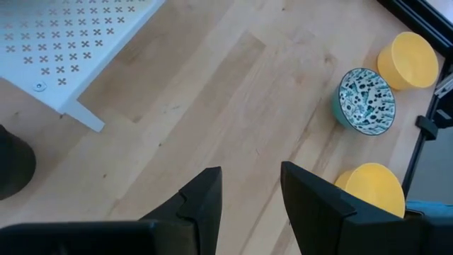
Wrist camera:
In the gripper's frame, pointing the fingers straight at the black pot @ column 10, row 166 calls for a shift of 22.8 cm left and 5.7 cm down.
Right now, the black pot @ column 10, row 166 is 25.7 cm from the gripper tips.
